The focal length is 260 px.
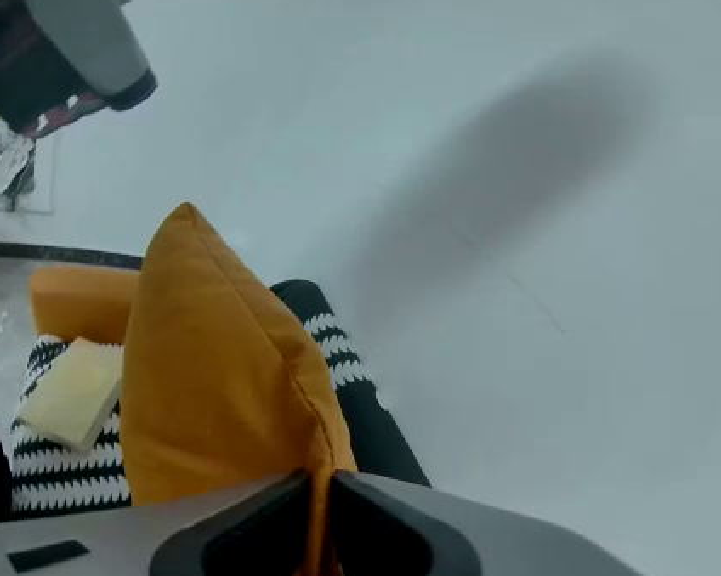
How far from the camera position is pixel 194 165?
1.00 metres

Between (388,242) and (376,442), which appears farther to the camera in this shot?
(388,242)

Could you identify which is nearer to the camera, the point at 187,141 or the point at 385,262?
the point at 385,262

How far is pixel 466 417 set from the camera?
1.131ft

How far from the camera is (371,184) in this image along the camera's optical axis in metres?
0.60

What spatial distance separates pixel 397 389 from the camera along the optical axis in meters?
0.44

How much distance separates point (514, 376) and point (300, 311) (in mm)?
457

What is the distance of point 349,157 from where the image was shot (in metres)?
0.68

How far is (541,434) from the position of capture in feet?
0.89

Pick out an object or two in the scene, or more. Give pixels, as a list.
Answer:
- cushion (215, 366)

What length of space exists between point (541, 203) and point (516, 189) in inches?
1.81

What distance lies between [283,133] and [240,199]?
355mm

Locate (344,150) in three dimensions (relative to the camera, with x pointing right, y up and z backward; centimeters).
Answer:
(-3.6, 38.4, -69.9)

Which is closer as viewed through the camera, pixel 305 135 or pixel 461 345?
pixel 461 345

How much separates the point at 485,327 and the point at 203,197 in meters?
1.28

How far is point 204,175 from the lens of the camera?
1.04 m

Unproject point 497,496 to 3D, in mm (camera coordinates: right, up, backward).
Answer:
(209, -280, -274)

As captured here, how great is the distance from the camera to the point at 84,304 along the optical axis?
37.7cm
